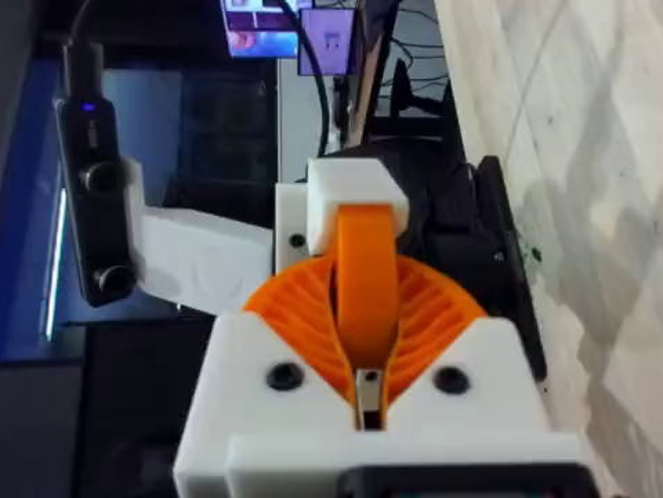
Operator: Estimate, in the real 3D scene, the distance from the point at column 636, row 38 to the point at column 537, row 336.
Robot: roughly 210 mm
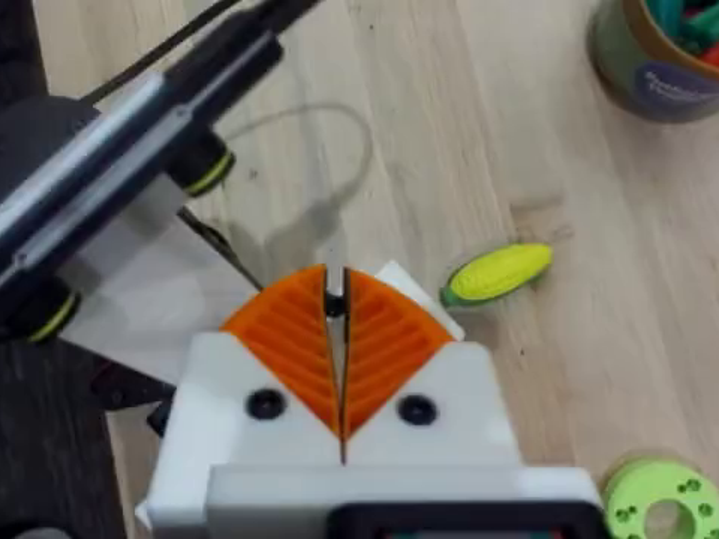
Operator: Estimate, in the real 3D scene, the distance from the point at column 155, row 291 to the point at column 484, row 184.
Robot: roughly 329 mm
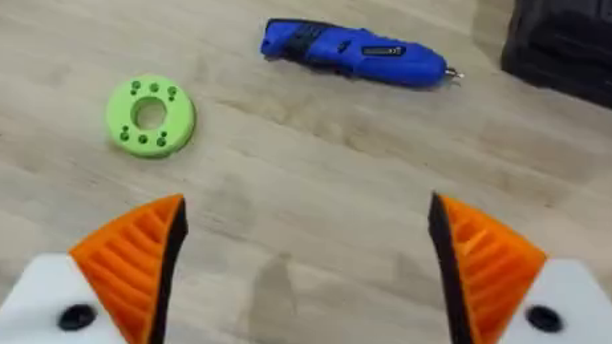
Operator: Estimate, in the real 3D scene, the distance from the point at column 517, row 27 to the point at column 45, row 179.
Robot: roughly 545 mm
